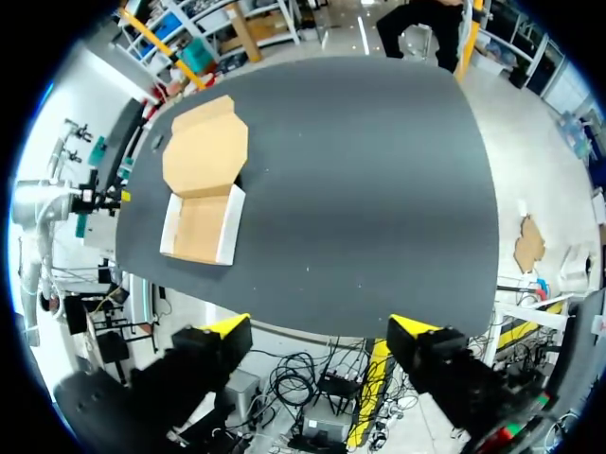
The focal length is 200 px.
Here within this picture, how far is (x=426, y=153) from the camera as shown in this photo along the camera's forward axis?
301 millimetres

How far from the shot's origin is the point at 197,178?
336 mm

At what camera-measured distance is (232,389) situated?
76.6 cm

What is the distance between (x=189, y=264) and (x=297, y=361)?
82.3 centimetres

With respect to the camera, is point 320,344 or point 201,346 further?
point 320,344

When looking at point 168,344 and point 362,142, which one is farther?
point 168,344

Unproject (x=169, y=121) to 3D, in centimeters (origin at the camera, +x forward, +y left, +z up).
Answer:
(51.4, 58.4, 48.3)

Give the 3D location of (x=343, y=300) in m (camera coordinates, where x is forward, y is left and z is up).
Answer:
(0.300, -0.041, -0.090)

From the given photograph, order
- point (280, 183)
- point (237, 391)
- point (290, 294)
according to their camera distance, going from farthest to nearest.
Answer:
point (237, 391) > point (280, 183) > point (290, 294)

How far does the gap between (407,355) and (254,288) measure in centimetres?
29.8

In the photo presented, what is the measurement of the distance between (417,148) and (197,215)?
474mm

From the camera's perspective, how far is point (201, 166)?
0.325 meters

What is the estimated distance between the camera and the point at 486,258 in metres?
0.254

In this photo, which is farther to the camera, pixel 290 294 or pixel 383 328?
pixel 290 294

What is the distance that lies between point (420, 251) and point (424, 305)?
0.290ft

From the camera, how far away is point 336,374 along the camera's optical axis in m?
0.877

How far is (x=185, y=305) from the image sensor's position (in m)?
1.263

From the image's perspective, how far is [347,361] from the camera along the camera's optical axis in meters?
0.887

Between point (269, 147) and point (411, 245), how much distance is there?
33.1 centimetres

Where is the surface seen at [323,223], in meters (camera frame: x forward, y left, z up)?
(0.323, -0.011, 0.031)

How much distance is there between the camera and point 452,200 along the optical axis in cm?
28.1

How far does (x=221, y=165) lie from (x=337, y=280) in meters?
0.288

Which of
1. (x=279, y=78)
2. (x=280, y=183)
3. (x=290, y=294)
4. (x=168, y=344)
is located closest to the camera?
(x=290, y=294)
